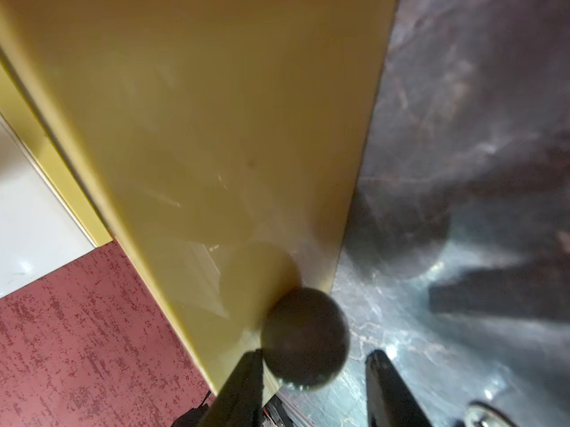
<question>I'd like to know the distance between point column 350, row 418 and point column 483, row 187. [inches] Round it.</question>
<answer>8 inches.</answer>
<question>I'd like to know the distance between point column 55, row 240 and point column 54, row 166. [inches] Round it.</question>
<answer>2 inches.</answer>
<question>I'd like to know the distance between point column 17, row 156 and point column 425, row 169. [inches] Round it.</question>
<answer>8 inches.</answer>
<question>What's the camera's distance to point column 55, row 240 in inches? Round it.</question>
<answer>8 inches.</answer>
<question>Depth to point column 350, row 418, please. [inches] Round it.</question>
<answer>8 inches.</answer>
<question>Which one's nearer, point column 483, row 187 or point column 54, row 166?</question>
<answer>Point column 483, row 187.</answer>
